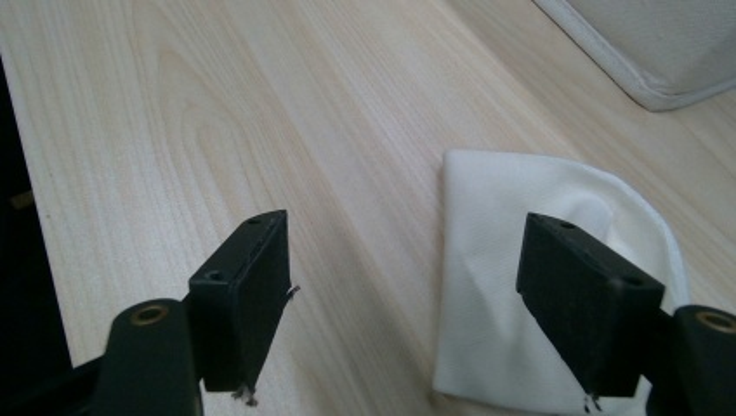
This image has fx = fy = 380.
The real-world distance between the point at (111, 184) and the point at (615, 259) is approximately 17 cm.
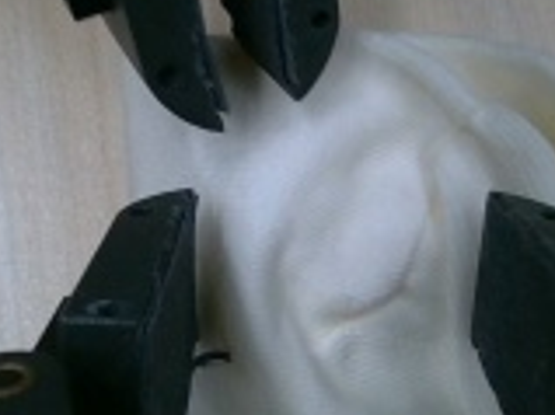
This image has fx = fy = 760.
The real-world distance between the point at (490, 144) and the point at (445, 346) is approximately 3 cm.
